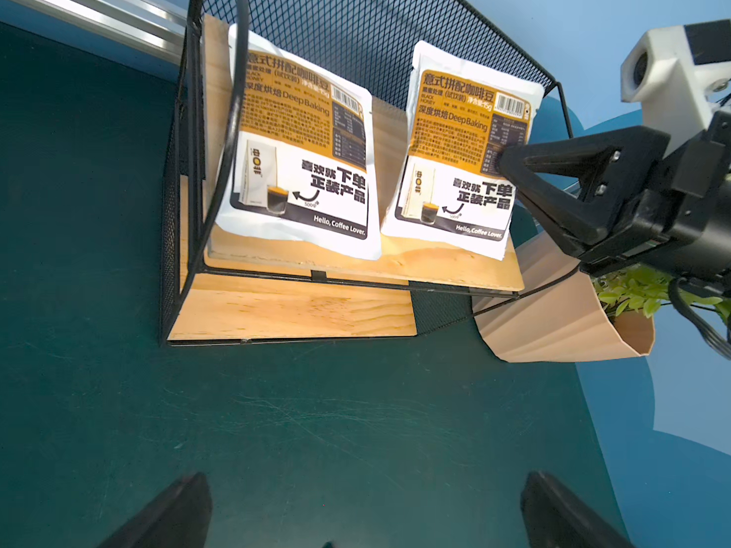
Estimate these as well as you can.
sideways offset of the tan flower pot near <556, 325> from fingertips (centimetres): right: 23.2
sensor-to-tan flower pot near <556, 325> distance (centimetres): 41.0
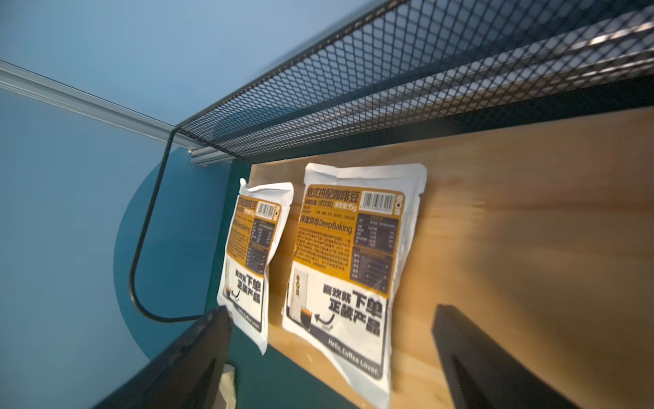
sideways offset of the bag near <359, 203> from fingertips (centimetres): right: 2.0
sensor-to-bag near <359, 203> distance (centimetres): 14.5
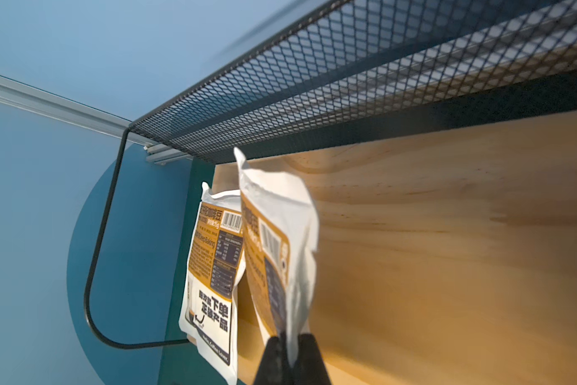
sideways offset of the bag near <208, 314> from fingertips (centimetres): left: 5.1
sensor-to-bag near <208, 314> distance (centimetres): 20.1
